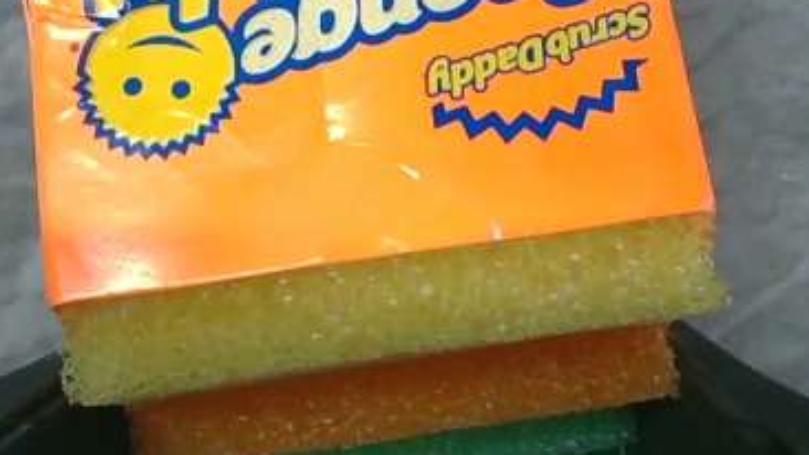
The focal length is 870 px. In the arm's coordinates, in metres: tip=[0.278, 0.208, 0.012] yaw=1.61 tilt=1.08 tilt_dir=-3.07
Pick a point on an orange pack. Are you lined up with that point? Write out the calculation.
Orange pack: at (383, 40)
Where the gripper would land if it went straight down: (401, 319)
Gap right in the image ≈ 0.005 m (measured in the arm's xy plane; from this camera angle, the point appears left of the landing spot)
Gap up in the image ≈ 0.024 m
Image right, in the arm's axes = (cos(yaw), sin(yaw)) = (cos(1.61), sin(1.61)) = (-0.039, 0.999)
Image up, in the arm's axes = (-sin(yaw), cos(yaw)) = (-0.999, -0.039)
Move = gap right × image right + gap up × image up = 0.005 × (-0.039, 0.999) + 0.024 × (-0.999, -0.039) = (-0.024, 0.004) m
Goal = tip + move = (0.278, 0.208) + (-0.024, 0.004) = (0.254, 0.212) m
Length of the move = √((-0.024)² + 0.004²) = 0.024 m
Lined up (within 0.02 m)? 0.024 ≥ 0.02, so no
